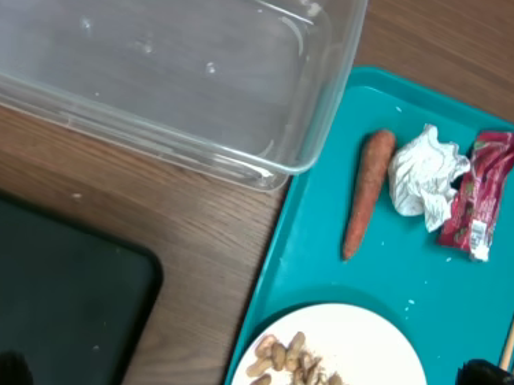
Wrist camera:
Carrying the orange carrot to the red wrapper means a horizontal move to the right in the frame.
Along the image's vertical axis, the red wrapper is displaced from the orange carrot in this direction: down.
